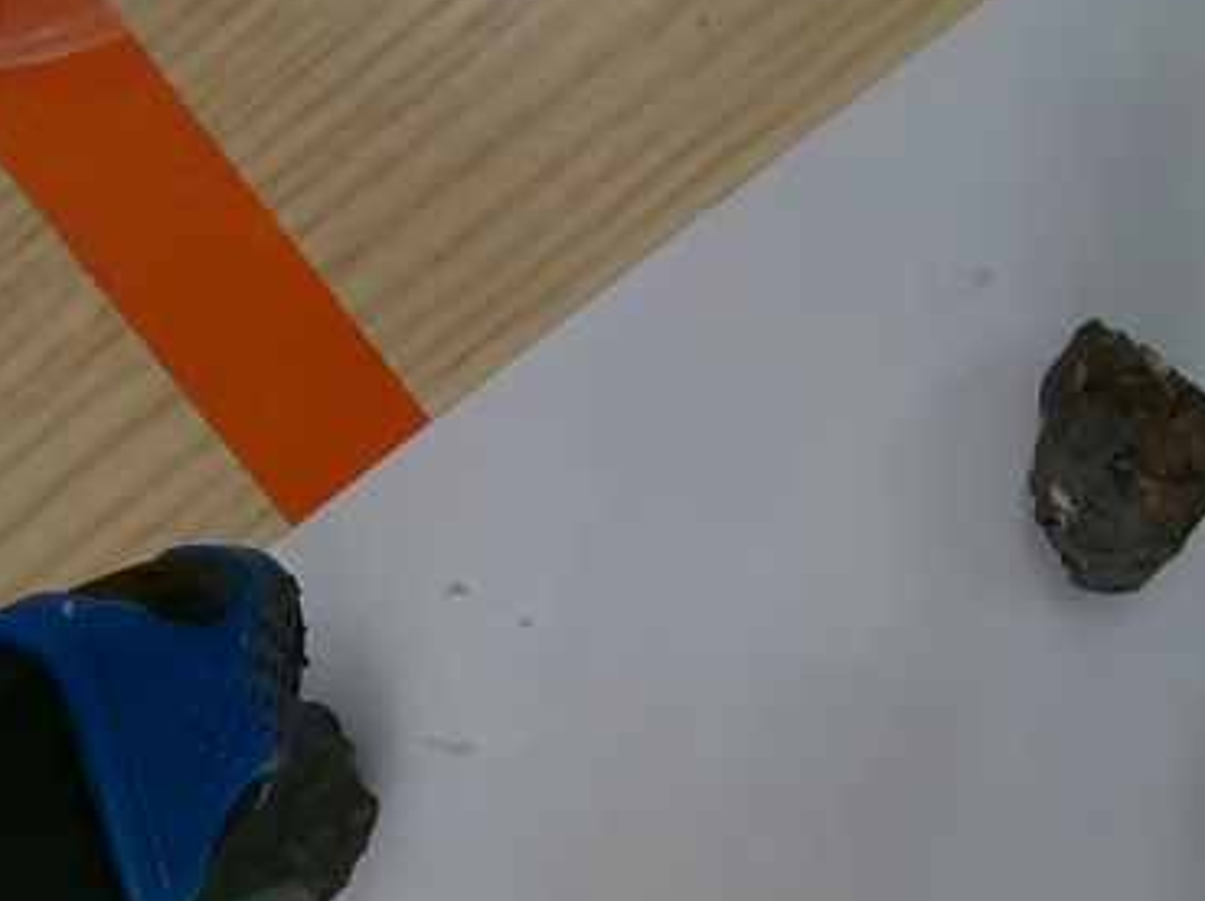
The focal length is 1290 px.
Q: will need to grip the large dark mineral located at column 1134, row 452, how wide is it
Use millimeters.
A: 20 mm
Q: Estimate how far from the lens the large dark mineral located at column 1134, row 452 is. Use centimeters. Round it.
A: 13 cm
